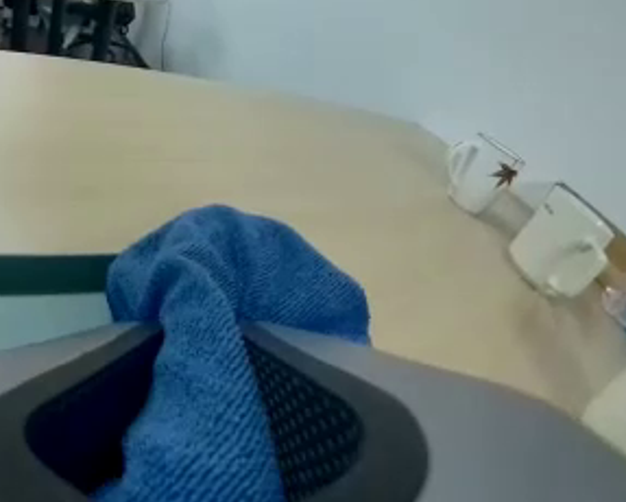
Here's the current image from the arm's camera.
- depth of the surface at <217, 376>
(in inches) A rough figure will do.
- 4 in.
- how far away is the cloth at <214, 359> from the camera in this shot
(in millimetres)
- 91 mm.
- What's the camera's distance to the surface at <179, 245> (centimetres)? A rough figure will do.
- 11 cm.
